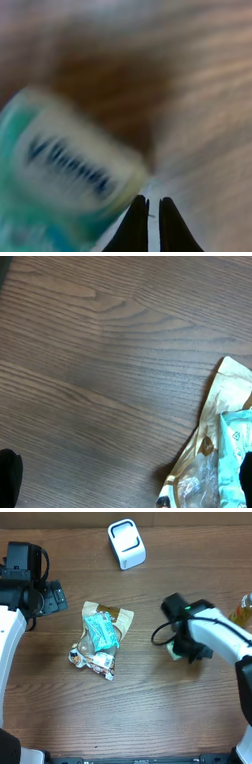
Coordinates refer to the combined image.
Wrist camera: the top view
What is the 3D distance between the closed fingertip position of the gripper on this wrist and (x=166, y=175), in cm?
2.0

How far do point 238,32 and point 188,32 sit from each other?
0.023m

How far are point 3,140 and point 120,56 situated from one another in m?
0.055

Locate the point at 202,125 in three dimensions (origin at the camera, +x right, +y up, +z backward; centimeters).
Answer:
(3.7, 0.0, -10.5)

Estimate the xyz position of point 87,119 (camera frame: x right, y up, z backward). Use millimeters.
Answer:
(-16, 3, -98)

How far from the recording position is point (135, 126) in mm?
101

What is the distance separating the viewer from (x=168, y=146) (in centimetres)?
10.6

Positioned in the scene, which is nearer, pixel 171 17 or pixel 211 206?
pixel 171 17

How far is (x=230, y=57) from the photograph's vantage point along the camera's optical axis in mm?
96

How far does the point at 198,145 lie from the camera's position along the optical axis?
108 millimetres

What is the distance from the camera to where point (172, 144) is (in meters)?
0.106

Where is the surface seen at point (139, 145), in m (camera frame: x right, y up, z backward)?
(0.007, -0.009, -0.104)

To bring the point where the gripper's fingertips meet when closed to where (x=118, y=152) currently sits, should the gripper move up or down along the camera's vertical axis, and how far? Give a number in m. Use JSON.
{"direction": "up", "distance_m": 0.023}

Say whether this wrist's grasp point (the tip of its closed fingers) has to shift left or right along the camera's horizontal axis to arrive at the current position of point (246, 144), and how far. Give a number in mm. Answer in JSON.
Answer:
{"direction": "right", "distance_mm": 48}

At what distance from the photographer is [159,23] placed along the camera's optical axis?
0.293 feet

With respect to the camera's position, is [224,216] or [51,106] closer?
[51,106]

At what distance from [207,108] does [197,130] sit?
11mm

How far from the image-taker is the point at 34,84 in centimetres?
9.2

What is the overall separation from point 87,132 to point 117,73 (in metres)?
0.028

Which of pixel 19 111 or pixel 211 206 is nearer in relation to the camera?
pixel 19 111

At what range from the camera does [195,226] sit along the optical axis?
0.403 feet

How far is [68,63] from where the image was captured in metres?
0.091

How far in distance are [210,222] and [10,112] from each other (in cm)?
11.4

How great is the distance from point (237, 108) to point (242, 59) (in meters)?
0.023

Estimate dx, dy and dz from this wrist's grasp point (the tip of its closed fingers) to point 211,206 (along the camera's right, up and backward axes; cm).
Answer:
(3.3, -1.0, -2.6)
